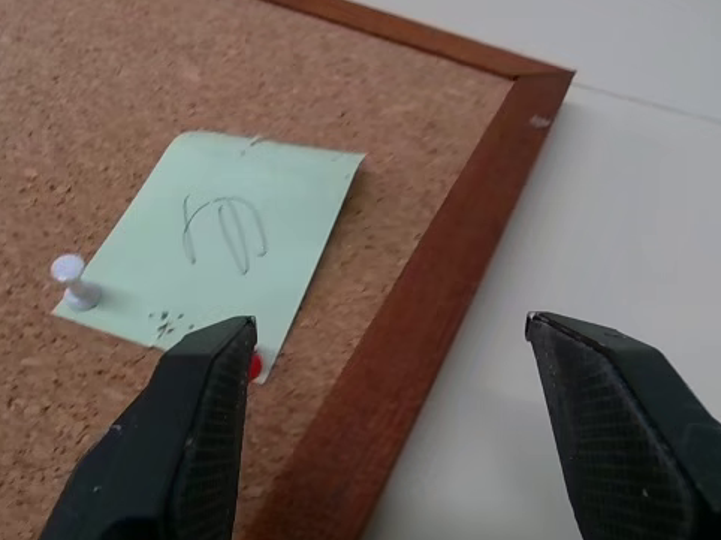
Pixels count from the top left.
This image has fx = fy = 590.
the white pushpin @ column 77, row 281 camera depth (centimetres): 11.8
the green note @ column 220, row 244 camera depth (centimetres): 14.0
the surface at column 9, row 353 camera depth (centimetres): 11.5
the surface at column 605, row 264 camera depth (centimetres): 16.3
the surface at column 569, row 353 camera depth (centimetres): 9.3
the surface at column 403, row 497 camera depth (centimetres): 11.1
